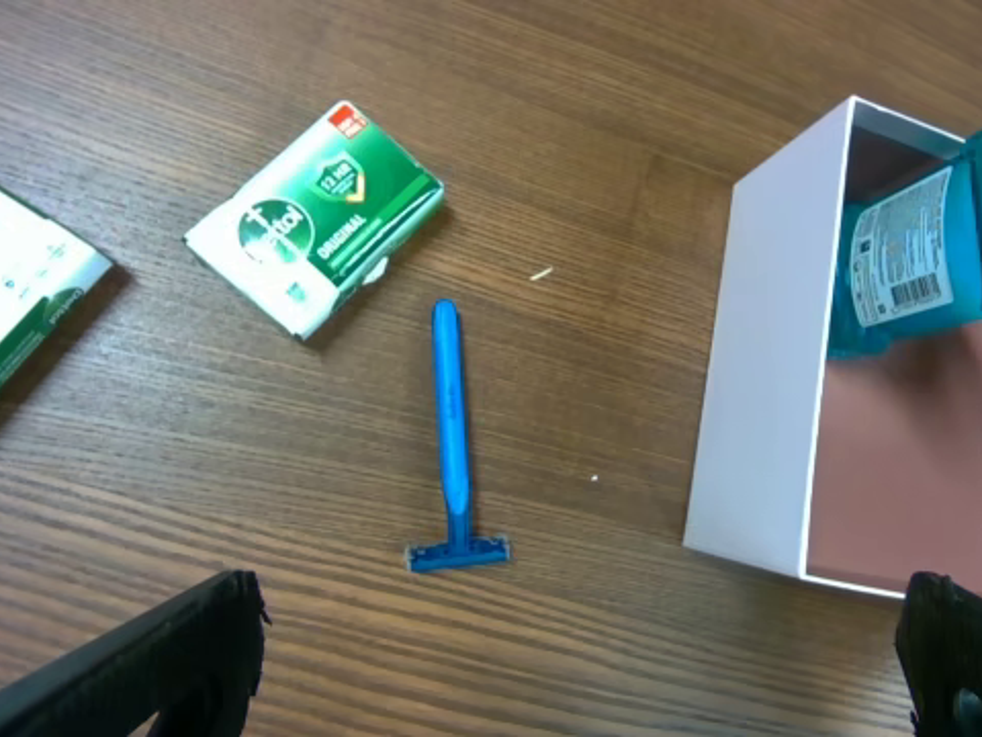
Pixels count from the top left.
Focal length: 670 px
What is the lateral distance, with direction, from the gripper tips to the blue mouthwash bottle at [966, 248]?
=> Right by 0.149 m.
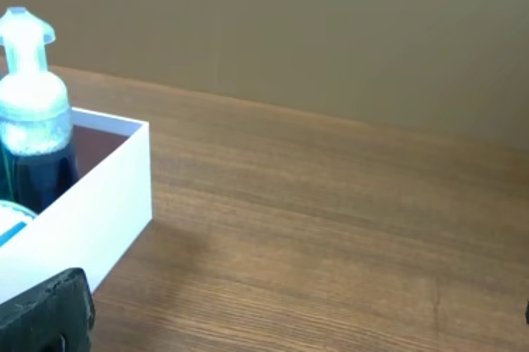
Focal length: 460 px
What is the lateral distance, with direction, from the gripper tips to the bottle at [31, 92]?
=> Left by 0.191 m.
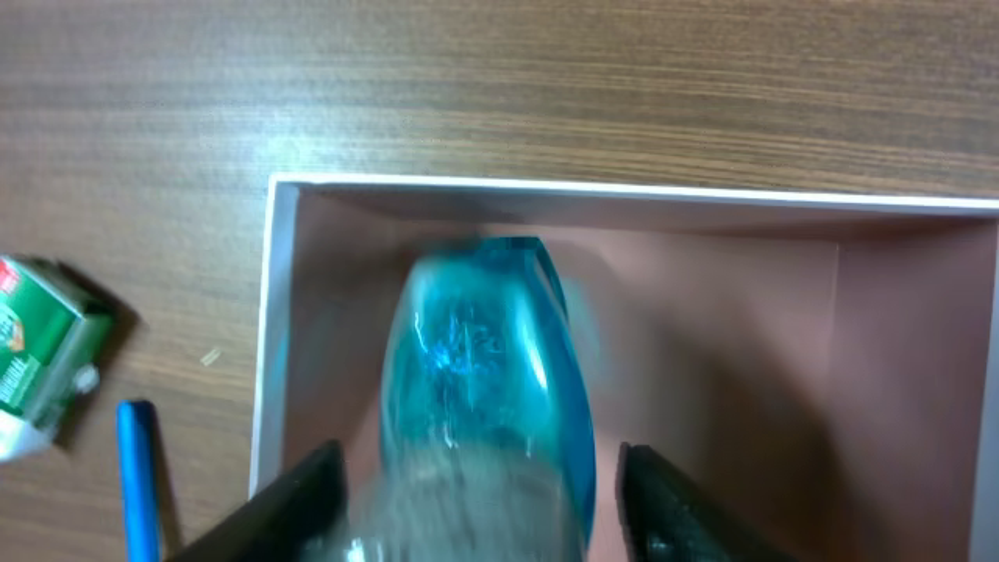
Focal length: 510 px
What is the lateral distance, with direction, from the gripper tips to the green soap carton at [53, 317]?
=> Left by 0.211 m.
